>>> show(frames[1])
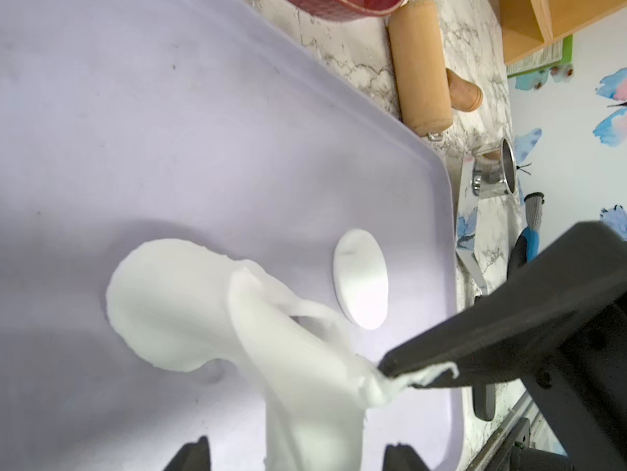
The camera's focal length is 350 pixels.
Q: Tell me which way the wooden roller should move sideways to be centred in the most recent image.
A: Left
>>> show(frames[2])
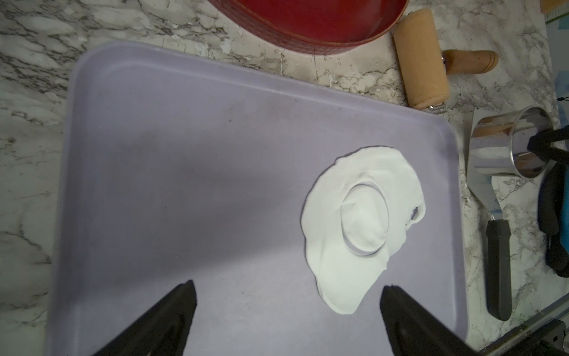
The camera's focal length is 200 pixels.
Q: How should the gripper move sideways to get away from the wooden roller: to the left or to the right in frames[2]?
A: Left
